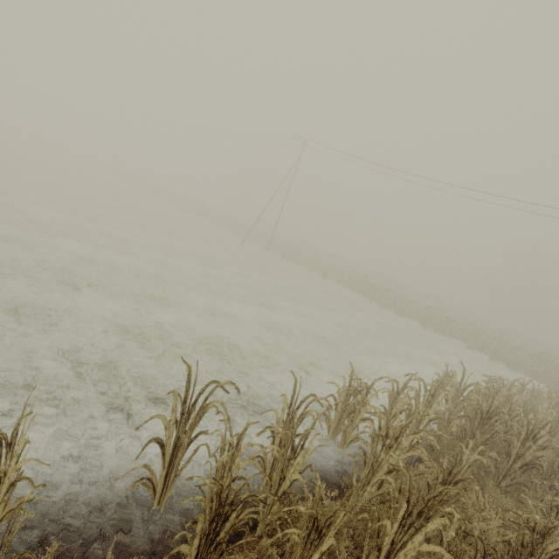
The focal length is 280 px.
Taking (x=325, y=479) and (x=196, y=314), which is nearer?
(x=325, y=479)

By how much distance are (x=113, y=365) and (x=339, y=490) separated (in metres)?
4.97

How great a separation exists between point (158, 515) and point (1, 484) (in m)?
1.68

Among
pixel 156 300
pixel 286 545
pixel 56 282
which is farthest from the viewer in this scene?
pixel 156 300

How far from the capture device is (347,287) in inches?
1117

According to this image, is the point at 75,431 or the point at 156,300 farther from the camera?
the point at 156,300

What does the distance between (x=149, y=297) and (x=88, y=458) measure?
658 cm

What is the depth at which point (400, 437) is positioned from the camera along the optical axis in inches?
159

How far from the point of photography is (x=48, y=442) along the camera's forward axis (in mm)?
3871

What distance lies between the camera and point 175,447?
337cm

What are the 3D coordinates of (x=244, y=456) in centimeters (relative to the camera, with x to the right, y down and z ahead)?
(-60, 299, 473)

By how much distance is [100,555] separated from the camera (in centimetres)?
288

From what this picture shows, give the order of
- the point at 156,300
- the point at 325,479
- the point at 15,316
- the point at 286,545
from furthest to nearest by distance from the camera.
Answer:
the point at 156,300 → the point at 15,316 → the point at 325,479 → the point at 286,545

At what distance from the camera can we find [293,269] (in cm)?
3044

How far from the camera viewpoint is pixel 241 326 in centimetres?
1065

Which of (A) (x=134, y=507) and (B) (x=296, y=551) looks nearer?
(B) (x=296, y=551)

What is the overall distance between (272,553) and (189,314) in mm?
7507

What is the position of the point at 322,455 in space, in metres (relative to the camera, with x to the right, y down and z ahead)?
(0.84, 3.40, 5.40)

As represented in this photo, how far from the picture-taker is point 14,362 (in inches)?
197

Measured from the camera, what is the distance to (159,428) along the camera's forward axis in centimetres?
477
